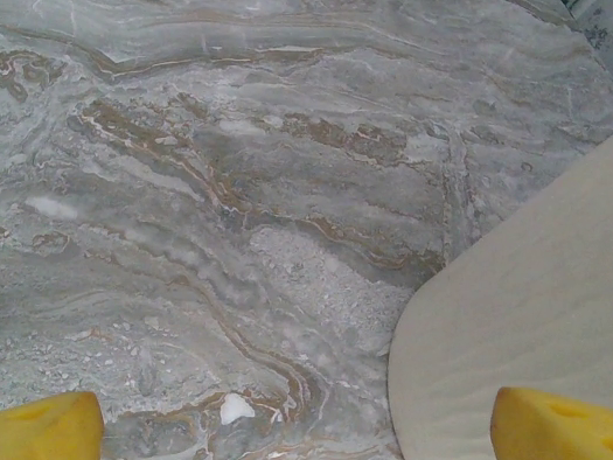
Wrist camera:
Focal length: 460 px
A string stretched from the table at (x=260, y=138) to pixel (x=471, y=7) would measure 36.9 cm.
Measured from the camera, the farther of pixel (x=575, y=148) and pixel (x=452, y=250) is pixel (x=575, y=148).
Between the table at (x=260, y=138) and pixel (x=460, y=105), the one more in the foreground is the table at (x=260, y=138).
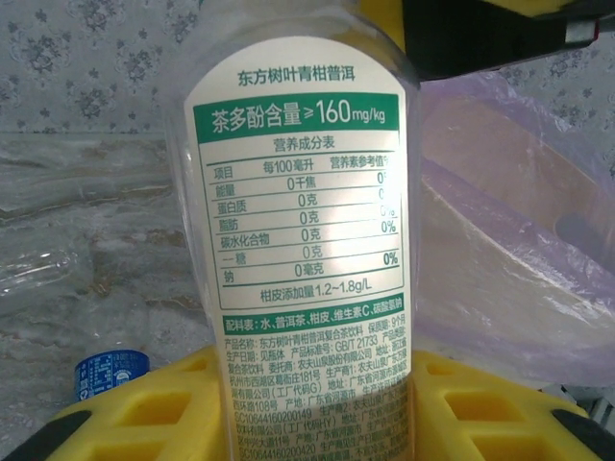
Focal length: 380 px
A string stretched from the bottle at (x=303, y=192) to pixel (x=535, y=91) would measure 70.8 cm.
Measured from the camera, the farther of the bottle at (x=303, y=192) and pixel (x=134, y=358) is pixel (x=134, y=358).
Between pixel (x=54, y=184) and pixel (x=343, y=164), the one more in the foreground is pixel (x=343, y=164).
